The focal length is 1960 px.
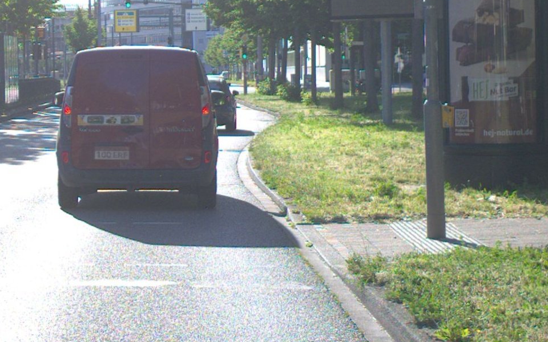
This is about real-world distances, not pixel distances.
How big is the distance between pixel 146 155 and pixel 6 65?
162 ft

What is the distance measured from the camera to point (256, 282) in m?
14.9

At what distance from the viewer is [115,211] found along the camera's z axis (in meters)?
22.1

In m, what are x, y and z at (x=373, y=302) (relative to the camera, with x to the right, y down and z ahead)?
(0.67, 0.88, 13.22)

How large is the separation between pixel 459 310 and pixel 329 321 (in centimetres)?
116

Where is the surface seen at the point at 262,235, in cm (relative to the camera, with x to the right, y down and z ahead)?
(-11, 62, 1898)

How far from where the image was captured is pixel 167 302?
13.4 meters

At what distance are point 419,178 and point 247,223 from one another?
6.22m

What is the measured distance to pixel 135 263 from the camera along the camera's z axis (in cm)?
1617

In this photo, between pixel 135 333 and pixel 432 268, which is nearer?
pixel 135 333

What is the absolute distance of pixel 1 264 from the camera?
1603cm

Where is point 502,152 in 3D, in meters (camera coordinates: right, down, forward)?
(2.68, -0.22, 23.15)

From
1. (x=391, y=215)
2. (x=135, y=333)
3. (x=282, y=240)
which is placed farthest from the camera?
(x=391, y=215)

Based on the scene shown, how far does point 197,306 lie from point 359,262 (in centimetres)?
331

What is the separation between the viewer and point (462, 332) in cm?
1100

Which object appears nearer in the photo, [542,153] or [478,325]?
[478,325]

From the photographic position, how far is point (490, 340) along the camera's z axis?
34.9ft

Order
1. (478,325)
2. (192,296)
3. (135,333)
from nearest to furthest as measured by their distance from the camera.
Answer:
1. (478,325)
2. (135,333)
3. (192,296)

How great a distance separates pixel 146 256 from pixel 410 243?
263cm

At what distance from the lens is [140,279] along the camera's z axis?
49.3 feet

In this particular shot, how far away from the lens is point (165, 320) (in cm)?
1261

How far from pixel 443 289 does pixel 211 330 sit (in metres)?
1.72

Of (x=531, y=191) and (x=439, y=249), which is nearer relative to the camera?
(x=439, y=249)
